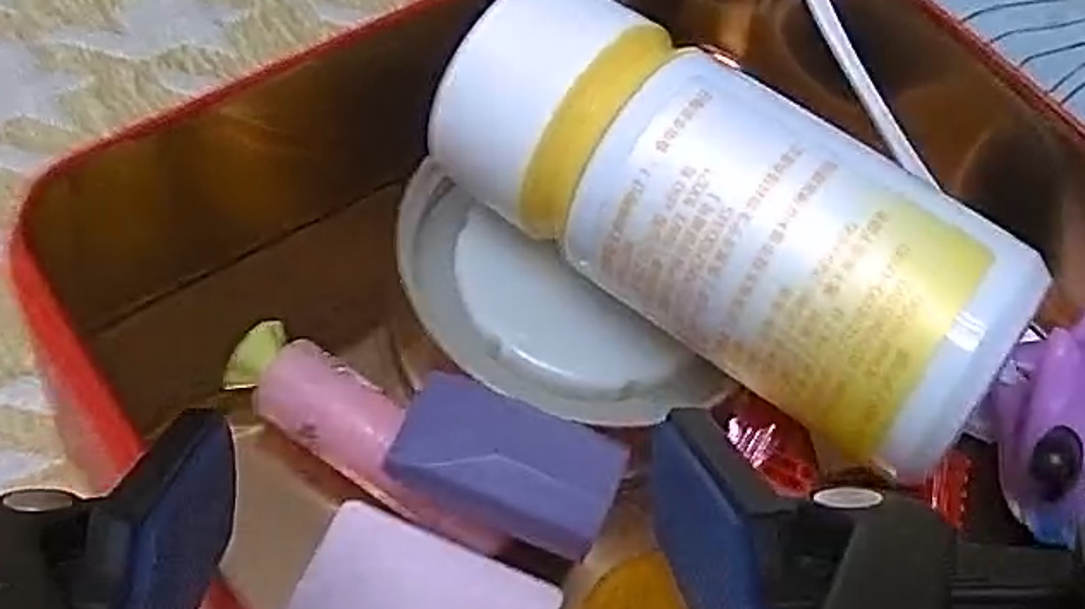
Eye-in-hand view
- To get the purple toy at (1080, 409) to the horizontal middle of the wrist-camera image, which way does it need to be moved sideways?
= left
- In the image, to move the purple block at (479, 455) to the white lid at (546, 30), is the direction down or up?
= up
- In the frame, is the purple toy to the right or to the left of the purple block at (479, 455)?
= right
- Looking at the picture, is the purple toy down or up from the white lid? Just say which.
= down
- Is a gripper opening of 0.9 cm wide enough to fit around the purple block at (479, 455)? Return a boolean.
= False
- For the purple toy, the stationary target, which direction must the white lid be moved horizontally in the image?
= right
